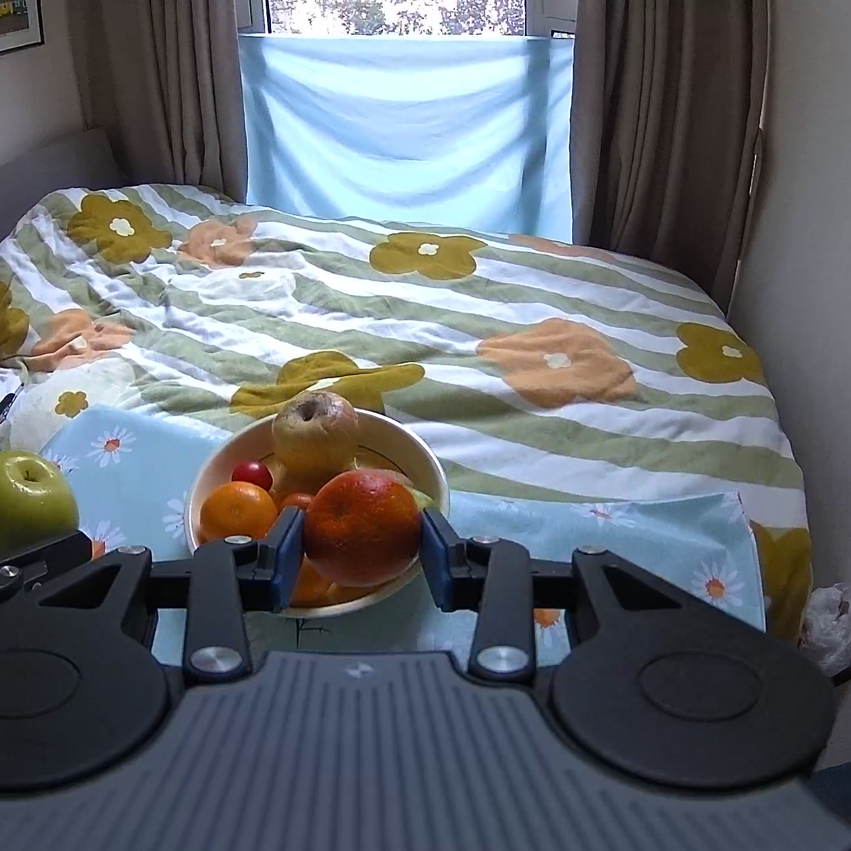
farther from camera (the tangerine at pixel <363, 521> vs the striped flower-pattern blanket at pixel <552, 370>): striped flower-pattern blanket
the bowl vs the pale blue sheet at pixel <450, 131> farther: pale blue sheet
